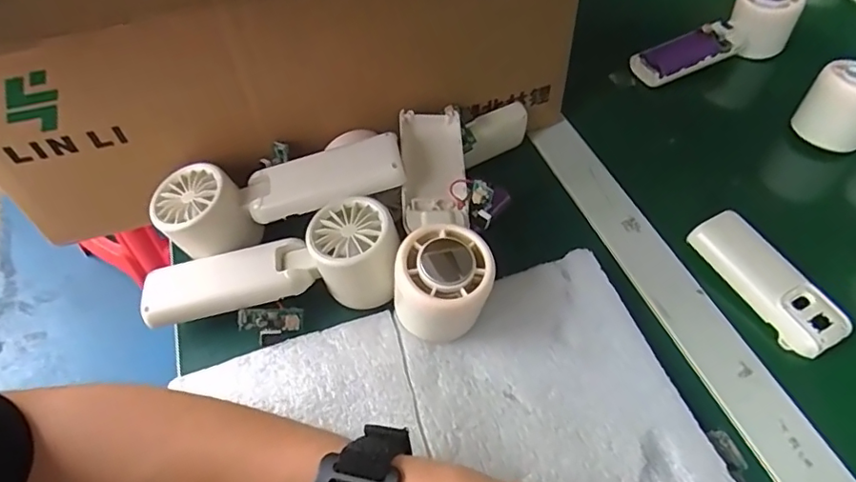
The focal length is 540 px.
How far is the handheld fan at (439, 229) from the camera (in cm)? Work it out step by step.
Endpoints: (446, 106), (446, 341)
True span ≈ 15.3 cm
Span in the image = 341 − 106 = 235 px
Distance from the camera = focal length × true span ÷ span in the image = 540 × 15.3 ÷ 235 = 35.2 cm
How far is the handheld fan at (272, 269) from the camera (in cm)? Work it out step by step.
Endpoints: (147, 275), (397, 253)
True span ≈ 16.0 cm
Span in the image = √((397 − 147)² + (275 − 253)²) = 251 px
Distance from the camera = focal length × true span ÷ span in the image = 540 × 16.0 ÷ 251 = 34.4 cm
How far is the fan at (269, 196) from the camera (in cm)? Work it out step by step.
Endpoints: (151, 222), (403, 164)
True span ≈ 17.3 cm
Span in the image = √((403 − 151)² + (222 − 164)²) = 259 px
Distance from the camera = focal length × true span ÷ span in the image = 540 × 17.3 ÷ 259 = 36.1 cm
